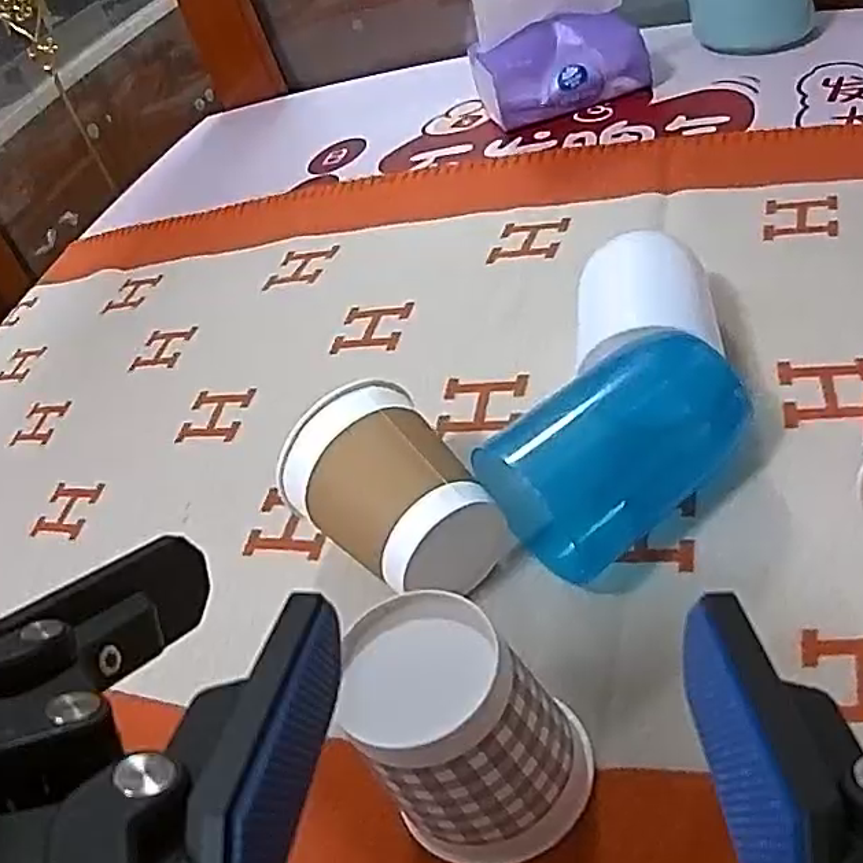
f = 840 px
brown-sleeved cup position in the image: (x=391, y=472)
purple tissue pack pixel: (x=563, y=67)
plaid paper cup position in the image: (x=474, y=733)
pixel of the blue plastic cup: (x=618, y=452)
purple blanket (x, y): not in the image
